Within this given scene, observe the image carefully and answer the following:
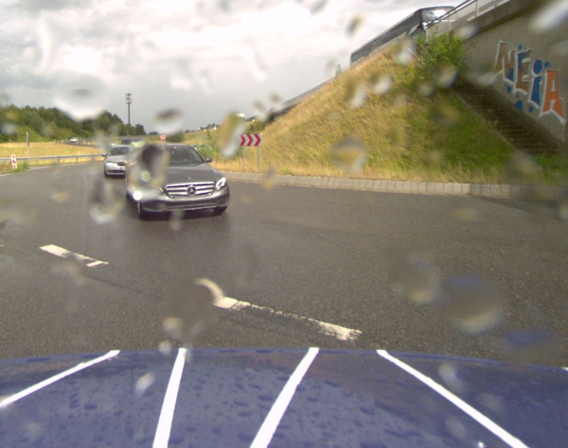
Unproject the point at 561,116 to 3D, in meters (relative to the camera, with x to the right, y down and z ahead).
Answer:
(8.85, -3.75, 15.27)

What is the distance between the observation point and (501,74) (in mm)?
17706

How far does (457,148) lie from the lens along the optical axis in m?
15.2

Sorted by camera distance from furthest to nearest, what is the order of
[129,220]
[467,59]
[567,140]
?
[467,59] → [567,140] → [129,220]

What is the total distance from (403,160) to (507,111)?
498cm

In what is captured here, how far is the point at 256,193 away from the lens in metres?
11.5

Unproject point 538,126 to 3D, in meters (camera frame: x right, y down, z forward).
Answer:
(8.70, -3.69, 16.28)

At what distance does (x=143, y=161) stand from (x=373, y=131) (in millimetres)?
11281

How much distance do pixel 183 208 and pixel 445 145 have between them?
11228 millimetres

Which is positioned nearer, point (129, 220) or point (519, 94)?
point (129, 220)

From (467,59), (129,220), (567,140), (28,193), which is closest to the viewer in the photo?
(129,220)

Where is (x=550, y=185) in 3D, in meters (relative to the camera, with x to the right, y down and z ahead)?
(6.17, -1.10, 11.38)

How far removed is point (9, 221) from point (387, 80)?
699 inches

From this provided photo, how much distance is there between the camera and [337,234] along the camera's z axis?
7028 millimetres

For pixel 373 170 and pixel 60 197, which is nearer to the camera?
pixel 60 197

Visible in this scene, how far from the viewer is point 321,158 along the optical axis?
54.5 ft

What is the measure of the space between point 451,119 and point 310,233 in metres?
11.6

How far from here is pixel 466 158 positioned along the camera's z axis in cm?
1436

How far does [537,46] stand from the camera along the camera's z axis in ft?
51.8

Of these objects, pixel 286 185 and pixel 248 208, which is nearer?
pixel 248 208

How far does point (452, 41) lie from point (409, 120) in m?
3.74

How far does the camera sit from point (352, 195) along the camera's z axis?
36.3 feet

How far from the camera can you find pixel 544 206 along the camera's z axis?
9.74m
